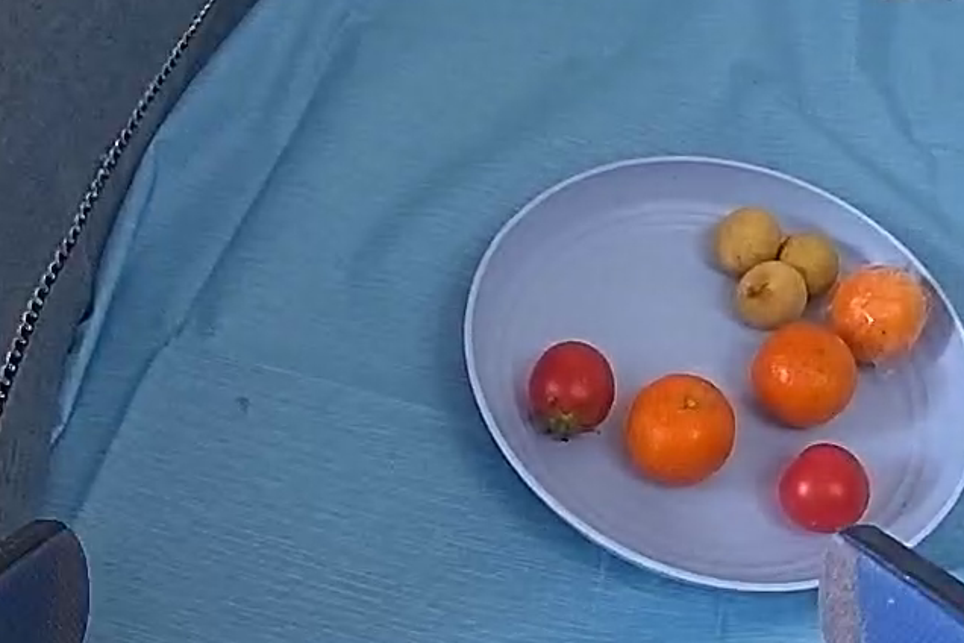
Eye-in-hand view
Q1. Which of these is tinier in real life, the orange fruit @ (682, 422) or the plate @ (607, 257)?
A1. orange fruit

Q2. To get to the plate @ (607, 257), does the orange fruit @ (682, 422) need to travel up or down in the frame?
A2. up

Q3. To reach the plate @ (607, 257), which way would the brownish-yellow fruit @ (775, 297) need to slide across the image, right or left?
A3. left

Q4. Toward the brownish-yellow fruit @ (775, 297) in the image: is the orange fruit @ (682, 422) moved up or down?
A4. up

Q5. Holding the camera still, in which sideways direction must the orange fruit @ (682, 422) be moved to be centred in the image?
A5. left

